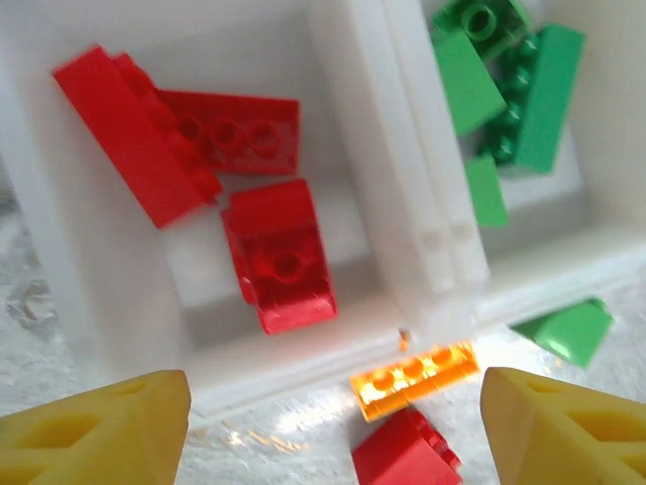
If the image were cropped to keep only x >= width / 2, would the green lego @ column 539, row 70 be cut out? no
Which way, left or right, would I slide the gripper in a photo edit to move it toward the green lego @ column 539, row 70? right
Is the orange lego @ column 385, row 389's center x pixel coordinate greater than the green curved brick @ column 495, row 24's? no
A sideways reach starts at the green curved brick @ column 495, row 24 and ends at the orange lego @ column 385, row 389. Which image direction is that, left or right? left
